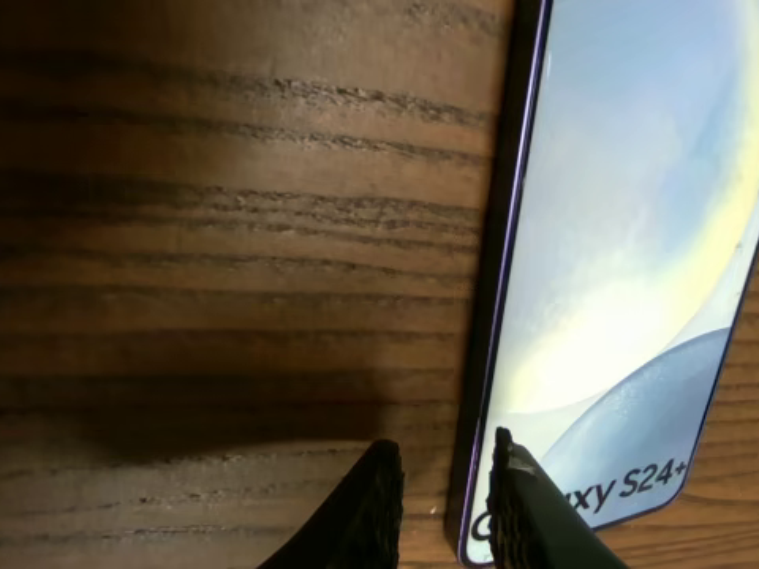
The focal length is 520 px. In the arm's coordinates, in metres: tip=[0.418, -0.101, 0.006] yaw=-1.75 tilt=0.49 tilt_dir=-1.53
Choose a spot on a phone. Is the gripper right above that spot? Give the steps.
Phone: at (655, 87)
Going straight down, the gripper lands at: (418, 425)
Gap right in the picture ≈ 0.046 m
Gap up in the picture ≈ 0.067 m
Picture right, in the arm's axes = (cos(yaw), sin(yaw)) = (cos(-1.75), sin(-1.75)) = (-0.178, -0.984)
Picture up, in the arm's axes = (-sin(yaw), cos(yaw)) = (0.984, -0.178)
Move = gap right × picture right + gap up × picture up = 0.046 × (-0.178, -0.984) + 0.067 × (0.984, -0.178) = (0.058, -0.057) m
Target = tip + move = (0.418, -0.101) + (0.058, -0.057) = (0.476, -0.158) m
Length of the move = √(0.058² + (-0.057)²) = 0.081 m
Lined up (within 0.02 m)? 0.081 ≥ 0.02, so no
